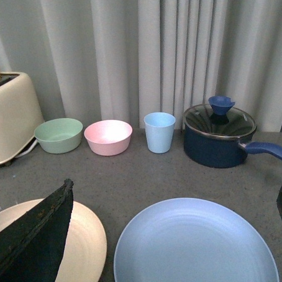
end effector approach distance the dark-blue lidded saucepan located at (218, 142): 371 mm
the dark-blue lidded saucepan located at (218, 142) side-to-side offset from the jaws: 129 mm to the right
